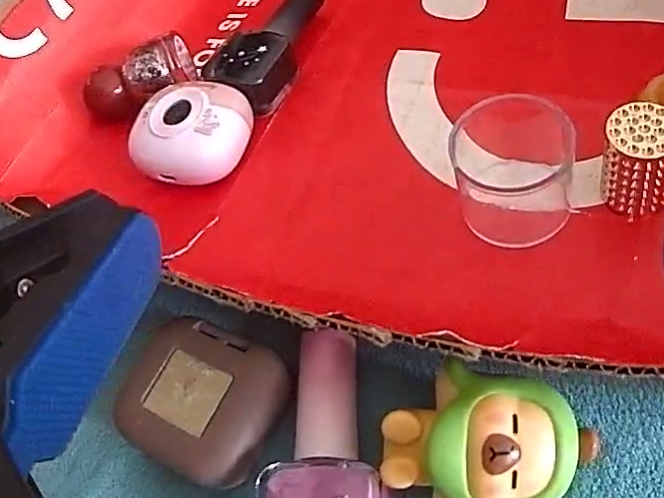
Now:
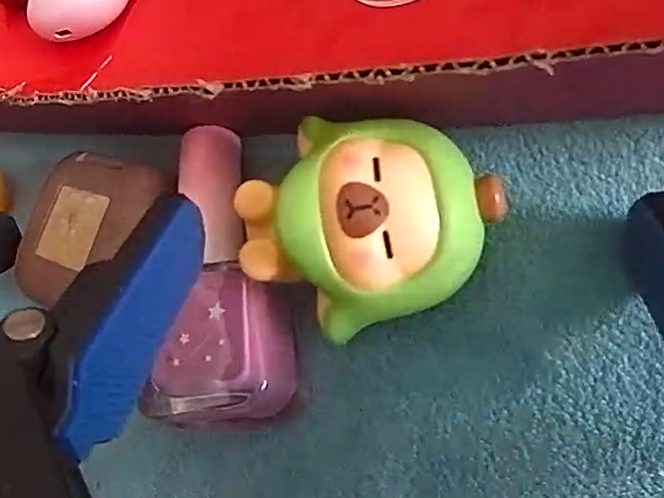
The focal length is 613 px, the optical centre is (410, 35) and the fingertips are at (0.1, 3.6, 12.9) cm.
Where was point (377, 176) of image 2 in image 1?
[515, 429]
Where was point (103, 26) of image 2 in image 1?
[210, 181]
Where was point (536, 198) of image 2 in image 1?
[610, 438]
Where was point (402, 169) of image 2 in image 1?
[534, 425]
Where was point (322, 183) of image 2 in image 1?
[470, 430]
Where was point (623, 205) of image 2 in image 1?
out of view
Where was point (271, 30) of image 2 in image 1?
[389, 246]
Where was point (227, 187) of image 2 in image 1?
[350, 393]
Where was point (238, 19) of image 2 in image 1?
[355, 223]
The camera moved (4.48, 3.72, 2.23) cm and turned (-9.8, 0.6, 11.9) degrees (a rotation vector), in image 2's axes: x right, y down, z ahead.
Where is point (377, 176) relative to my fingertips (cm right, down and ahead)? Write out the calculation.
In image 1: (515, 429)
Lens distortion: too large to triangulate
Depth ≈ 11.0 cm
Right of the camera = (x − centre x) × depth ÷ focal length = (377 − 410) × 11.0 ÷ 613 = -0.6 cm
Down from the camera = (y − centre y) × depth ÷ focal length = (176 − 35) × 11.0 ÷ 613 = 2.5 cm
Offset = (right, down, depth) − fingertips = (-0.6, 2.5, 11.0) − (0.1, 3.6, 12.9) = (-0.7, -1.1, -1.9) cm
Between the fingers? maybe
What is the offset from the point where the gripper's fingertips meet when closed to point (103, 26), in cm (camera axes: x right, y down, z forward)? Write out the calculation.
In image 1: (210, 181)
Lens distortion: too large to triangulate
Depth ≈ 21.1 cm
Right of the camera ≈ -11.6 cm
Down from the camera ≈ -0.3 cm
Offset = (right, down, depth) − fingertips = (-11.6, -0.3, 21.1) − (0.1, 3.6, 12.9) = (-11.7, -3.9, 8.2) cm
Between the fingers? no
